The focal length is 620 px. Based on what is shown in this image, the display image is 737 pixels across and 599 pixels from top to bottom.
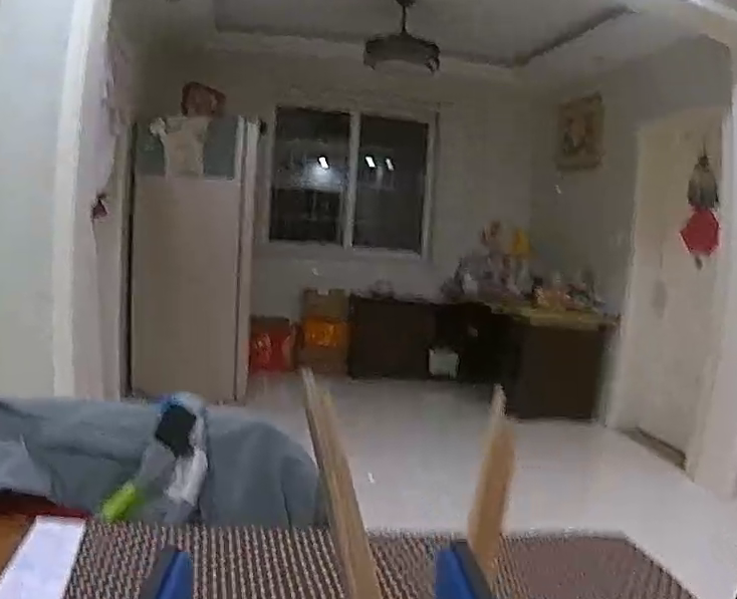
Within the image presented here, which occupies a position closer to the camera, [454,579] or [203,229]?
[454,579]

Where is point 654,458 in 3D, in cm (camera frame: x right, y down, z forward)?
(169.8, 86.2, 327.3)

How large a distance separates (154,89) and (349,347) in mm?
2381

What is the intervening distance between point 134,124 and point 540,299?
2796 mm

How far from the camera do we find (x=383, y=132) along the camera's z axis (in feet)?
16.353

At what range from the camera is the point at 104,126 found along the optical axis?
251.5cm

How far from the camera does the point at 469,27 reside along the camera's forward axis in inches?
160.38

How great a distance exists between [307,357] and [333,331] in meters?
0.286

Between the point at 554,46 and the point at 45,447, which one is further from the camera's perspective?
the point at 554,46

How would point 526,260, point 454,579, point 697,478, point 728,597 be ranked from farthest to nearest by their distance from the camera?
point 526,260, point 697,478, point 728,597, point 454,579

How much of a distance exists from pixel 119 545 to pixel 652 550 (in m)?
2.208

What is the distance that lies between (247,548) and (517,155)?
5.055 m

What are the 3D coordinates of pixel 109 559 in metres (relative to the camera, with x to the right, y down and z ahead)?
(-0.229, 0.226, 0.478)

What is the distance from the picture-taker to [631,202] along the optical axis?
3872 millimetres

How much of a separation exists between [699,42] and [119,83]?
3.336 meters

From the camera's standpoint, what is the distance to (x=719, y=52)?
9.907 ft

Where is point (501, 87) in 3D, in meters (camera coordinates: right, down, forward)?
(1.165, -1.862, 5.086)

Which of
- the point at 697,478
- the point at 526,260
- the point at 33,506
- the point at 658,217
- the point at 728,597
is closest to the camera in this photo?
the point at 33,506

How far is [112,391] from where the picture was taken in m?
3.010

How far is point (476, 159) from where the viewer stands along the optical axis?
5103 millimetres

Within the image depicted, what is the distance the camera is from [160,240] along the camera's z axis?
3.464 metres

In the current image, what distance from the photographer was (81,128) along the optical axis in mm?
2009

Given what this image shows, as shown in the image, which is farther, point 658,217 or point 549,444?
point 658,217
